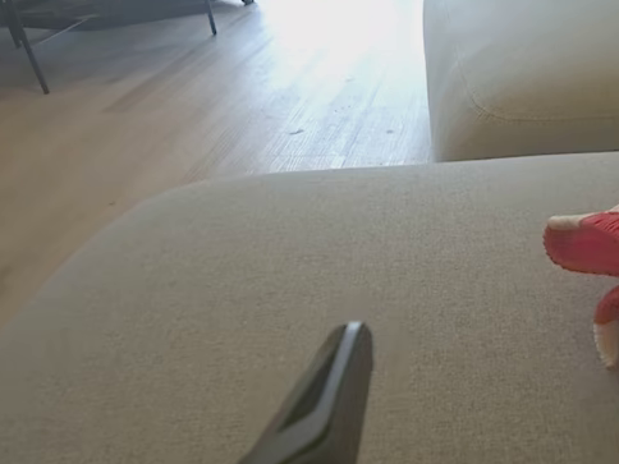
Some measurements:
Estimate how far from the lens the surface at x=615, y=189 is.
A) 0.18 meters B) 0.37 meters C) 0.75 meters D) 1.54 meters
B

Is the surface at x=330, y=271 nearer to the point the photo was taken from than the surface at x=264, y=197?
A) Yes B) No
A

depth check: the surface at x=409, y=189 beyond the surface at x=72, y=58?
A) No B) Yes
A

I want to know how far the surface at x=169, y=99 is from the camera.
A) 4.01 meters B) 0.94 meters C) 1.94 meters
C

